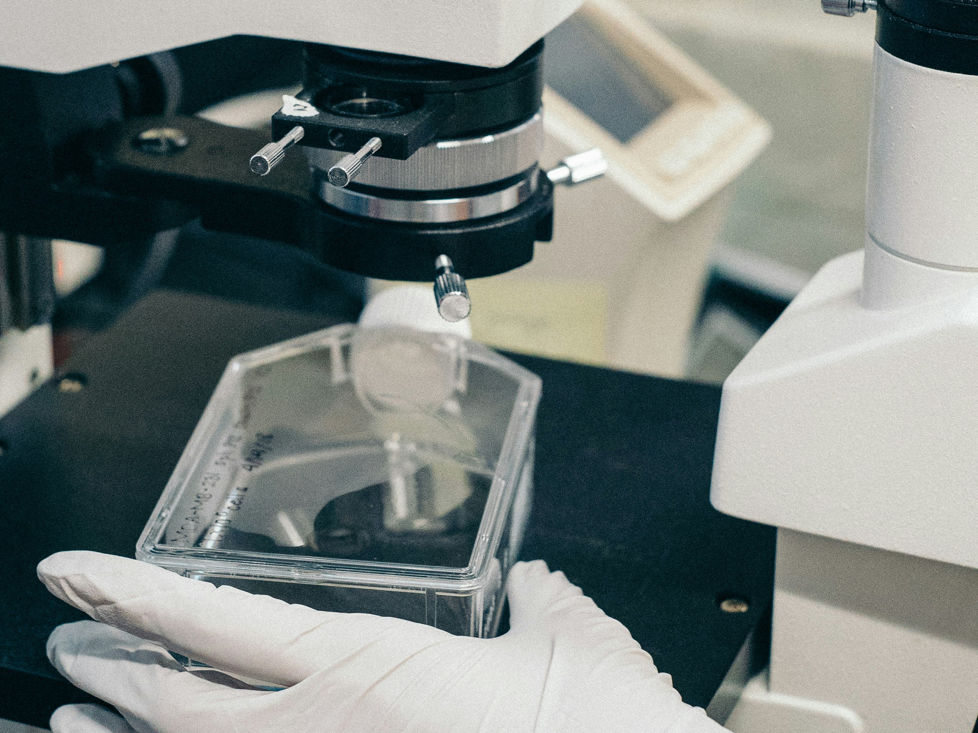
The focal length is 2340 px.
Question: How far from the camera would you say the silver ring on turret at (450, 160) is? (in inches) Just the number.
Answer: 23

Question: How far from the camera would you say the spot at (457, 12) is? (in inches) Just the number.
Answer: 22

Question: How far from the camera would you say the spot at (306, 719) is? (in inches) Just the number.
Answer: 21

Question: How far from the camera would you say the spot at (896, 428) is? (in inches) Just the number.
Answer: 22

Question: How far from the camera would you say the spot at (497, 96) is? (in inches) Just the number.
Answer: 23

